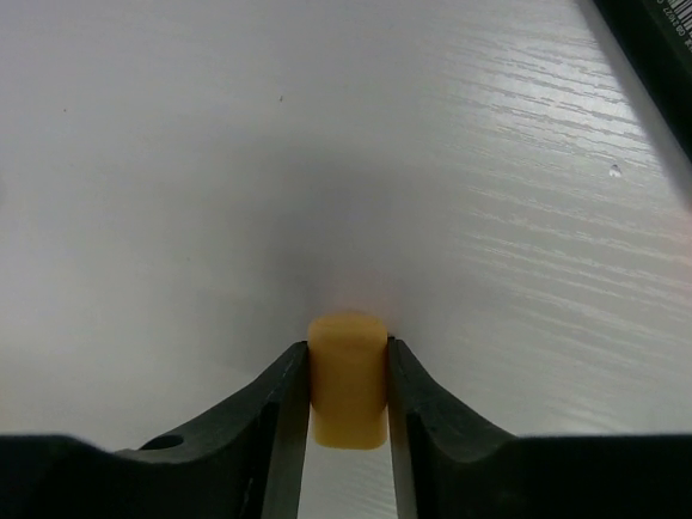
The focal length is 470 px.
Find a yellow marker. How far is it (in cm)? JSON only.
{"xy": [348, 343], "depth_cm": 13.3}
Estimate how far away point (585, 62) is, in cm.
12.2
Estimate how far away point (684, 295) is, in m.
0.13
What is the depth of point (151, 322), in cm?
16.0
